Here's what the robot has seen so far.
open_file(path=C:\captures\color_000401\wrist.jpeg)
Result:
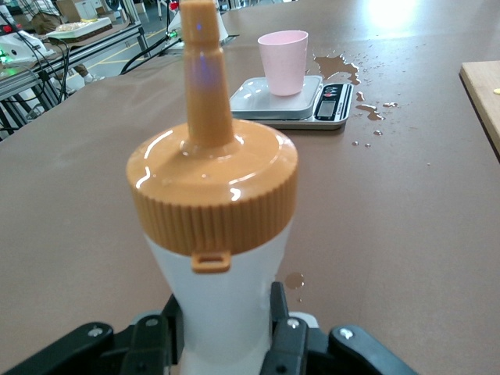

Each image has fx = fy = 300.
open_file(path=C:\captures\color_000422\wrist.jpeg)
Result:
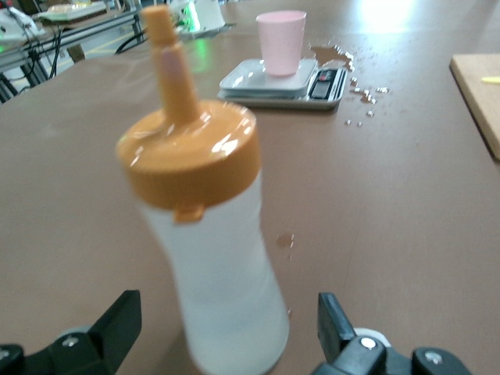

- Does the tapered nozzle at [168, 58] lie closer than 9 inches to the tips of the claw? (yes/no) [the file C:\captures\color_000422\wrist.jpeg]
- yes
